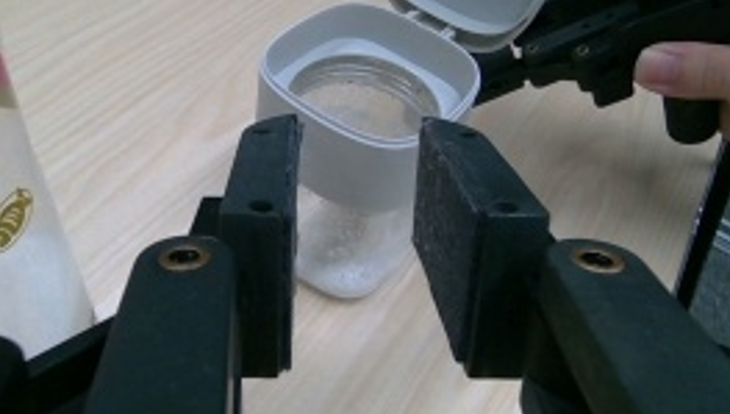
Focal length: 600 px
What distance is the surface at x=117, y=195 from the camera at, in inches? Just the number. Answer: 11.5
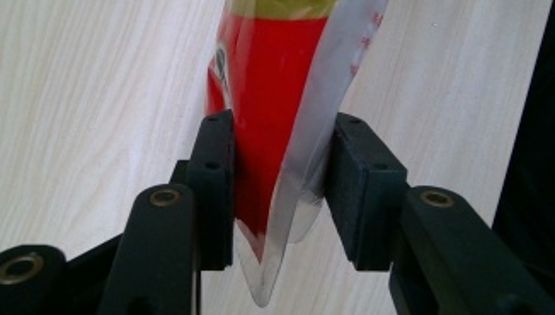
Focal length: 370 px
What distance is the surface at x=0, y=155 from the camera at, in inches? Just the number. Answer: 10.4
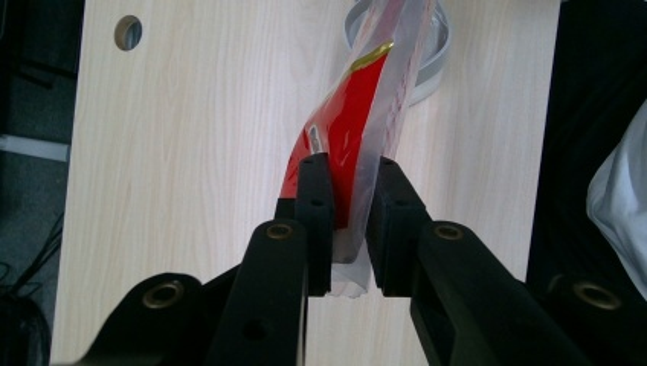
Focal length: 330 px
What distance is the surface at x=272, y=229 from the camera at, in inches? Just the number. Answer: 3.1
